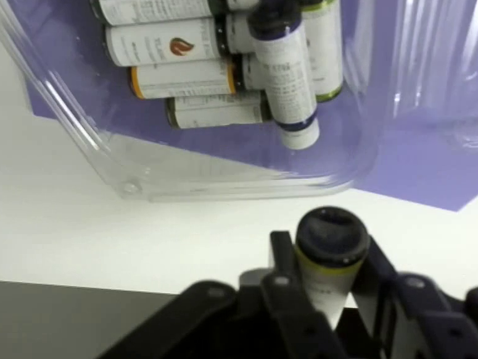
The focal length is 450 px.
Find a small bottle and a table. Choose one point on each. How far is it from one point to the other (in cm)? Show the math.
Small bottle: at (330, 280), depth ≈ 14.5 cm
Table: at (30, 222), depth ≈ 45.4 cm
Difference in the image plane ≈ 24.0 cm
Depth difference = 45.4 - 14.5 = 30.9 cm
Distance = √(difference in the image plane² + depth difference²) = √(24.0² + 30.9²) = 39.1 cm
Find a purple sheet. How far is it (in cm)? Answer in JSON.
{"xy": [436, 181], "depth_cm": 33.3}
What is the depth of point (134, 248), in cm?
48.0
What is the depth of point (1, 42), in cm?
26.3
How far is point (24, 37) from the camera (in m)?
0.256
